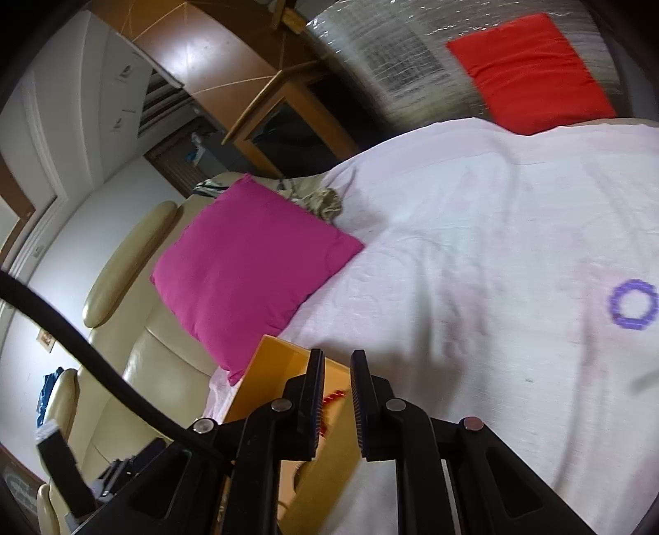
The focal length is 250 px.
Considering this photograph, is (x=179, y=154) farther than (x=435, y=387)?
Yes

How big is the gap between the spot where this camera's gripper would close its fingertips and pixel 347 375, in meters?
0.17

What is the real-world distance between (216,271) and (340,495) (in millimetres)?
428

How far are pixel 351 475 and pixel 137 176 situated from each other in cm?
483.7

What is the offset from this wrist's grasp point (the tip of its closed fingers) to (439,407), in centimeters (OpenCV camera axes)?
(9.5, 7.0, 7.1)

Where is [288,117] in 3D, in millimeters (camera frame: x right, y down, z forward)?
(-157, -596, 714)

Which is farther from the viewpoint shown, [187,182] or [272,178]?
[187,182]

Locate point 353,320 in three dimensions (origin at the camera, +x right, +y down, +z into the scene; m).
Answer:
(0.027, 0.043, 0.362)

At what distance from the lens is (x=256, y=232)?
0.48 metres

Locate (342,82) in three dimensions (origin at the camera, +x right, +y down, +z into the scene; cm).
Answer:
(2.9, -77.1, 70.5)

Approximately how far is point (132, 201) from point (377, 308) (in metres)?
4.51

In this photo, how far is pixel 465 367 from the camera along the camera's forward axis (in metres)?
0.21

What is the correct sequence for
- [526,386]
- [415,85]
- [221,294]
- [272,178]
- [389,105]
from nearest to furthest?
1. [526,386]
2. [221,294]
3. [415,85]
4. [389,105]
5. [272,178]

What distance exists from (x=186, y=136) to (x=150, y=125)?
98.7cm

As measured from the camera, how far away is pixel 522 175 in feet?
0.97

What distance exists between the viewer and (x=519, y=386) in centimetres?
16.2

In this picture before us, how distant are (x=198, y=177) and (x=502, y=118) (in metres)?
4.74

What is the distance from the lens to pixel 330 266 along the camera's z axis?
0.48m

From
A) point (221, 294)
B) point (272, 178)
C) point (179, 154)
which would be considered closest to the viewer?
point (221, 294)

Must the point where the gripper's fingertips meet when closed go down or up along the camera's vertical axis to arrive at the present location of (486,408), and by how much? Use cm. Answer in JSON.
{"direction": "down", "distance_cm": 6.5}

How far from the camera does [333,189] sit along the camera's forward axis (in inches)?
21.22

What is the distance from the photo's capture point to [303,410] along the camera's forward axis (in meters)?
0.08

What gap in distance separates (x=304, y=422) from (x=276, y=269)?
0.41 metres

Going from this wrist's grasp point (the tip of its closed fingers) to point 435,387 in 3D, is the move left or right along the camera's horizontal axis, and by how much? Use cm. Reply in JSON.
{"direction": "right", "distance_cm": 9.5}

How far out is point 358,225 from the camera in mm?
564

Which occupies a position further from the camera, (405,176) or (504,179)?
(405,176)

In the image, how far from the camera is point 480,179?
0.34 metres
